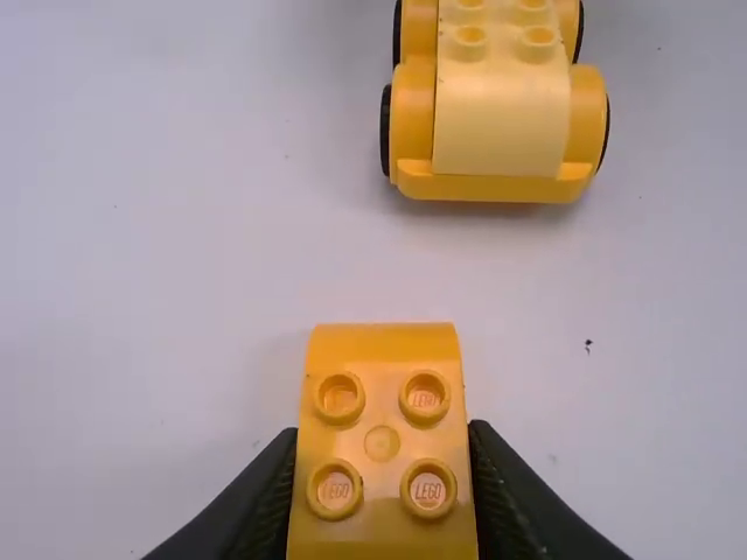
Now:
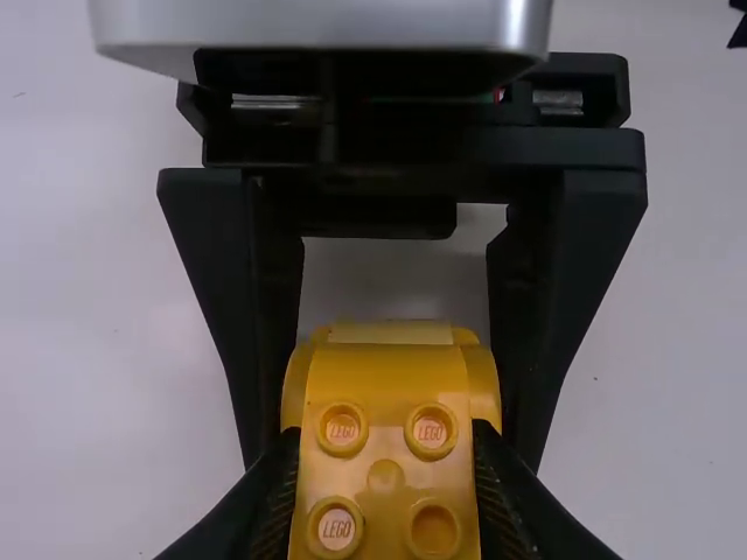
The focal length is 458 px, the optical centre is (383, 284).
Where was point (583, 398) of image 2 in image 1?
[660, 67]
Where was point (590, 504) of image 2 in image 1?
[664, 119]
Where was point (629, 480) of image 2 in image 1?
[699, 108]
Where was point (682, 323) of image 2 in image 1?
out of view
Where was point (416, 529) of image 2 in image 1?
moved
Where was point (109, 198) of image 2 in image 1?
out of view
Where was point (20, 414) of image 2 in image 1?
[203, 61]
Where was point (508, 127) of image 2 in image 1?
out of view
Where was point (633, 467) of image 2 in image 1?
[703, 102]
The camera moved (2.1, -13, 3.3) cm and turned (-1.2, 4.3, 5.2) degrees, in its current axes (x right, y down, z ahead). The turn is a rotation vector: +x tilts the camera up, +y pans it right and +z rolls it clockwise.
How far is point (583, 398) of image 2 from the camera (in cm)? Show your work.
Match in image 1: (660, 67)
Lens distortion: small
Without the rotation = (660, 67) rotated by (1.2, -4.3, -5.2) degrees = (597, 42)
Shift in y = 42 − 398 = -356 px
Pixels from centre = 42 − 284 = -242 px
Depth = (focal length × move down − pixels from centre × move ahead) / shift = (458 × (-13) − (-242) × 3.3) / (-356) = (-5954 − (-798.6)) / (-356) = -5155.4 / (-356) = 14.5 cm
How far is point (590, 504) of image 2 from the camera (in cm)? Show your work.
Match in image 1: (664, 119)
Lens distortion: small
Without the rotation = (664, 119) rotated by (1.2, -4.3, -5.2) degrees = (605, 92)
Shift in y = 92 − 504 = -412 px
Pixels from centre = 92 − 284 = -192 px
Depth = (focal length × move down − pixels from centre × move ahead) / shift = (458 × (-13) − (-192) × 3.3) / (-412) = (-5954 − (-633.6)) / (-412) = -5320.4 / (-412) = 12.9 cm
